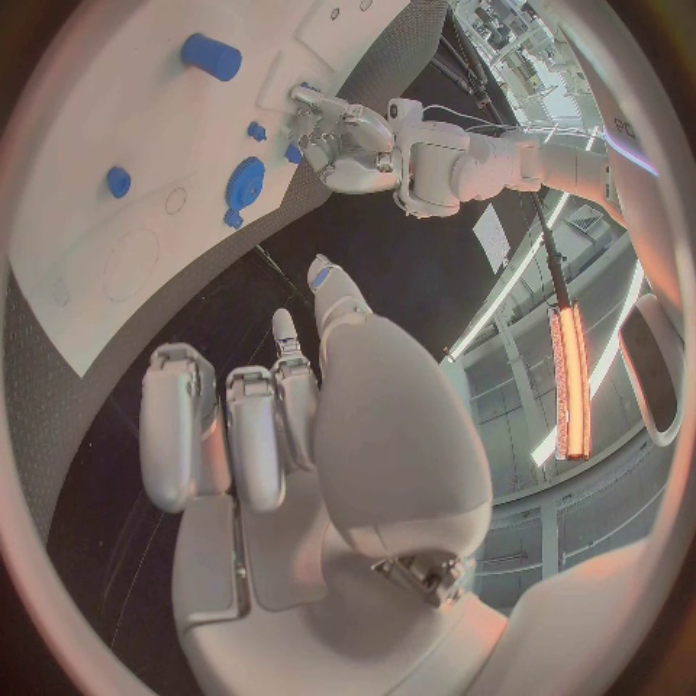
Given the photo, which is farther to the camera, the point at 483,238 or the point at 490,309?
the point at 490,309

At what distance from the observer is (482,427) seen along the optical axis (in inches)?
91.75

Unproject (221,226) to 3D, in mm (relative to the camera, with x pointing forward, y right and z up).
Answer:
(221, -168, 135)

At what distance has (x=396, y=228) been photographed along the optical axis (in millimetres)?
930

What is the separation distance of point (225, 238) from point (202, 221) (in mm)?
81

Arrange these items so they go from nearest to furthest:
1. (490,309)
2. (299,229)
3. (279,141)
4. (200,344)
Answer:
(279,141) → (200,344) → (299,229) → (490,309)

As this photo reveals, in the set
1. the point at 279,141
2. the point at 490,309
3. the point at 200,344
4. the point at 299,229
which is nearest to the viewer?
the point at 279,141

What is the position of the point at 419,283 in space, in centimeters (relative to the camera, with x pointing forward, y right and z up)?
(101.4, 43.3, 28.7)

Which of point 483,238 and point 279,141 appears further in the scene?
point 483,238

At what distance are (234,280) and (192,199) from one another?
2.291ft

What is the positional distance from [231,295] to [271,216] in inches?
19.17

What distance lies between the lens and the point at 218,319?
683mm

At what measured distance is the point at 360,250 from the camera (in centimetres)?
96.2

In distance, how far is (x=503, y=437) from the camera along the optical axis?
2.014m

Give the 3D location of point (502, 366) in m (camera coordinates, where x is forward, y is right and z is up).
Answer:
(2.229, 2.292, -0.209)

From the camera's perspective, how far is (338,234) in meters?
0.936

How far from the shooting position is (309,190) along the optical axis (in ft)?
1.497

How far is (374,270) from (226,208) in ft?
2.859

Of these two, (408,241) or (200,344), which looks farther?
(408,241)

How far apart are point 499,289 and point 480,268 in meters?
1.526

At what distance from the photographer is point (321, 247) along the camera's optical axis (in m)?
0.948

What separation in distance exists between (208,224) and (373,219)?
896 millimetres

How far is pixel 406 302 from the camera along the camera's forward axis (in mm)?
1042
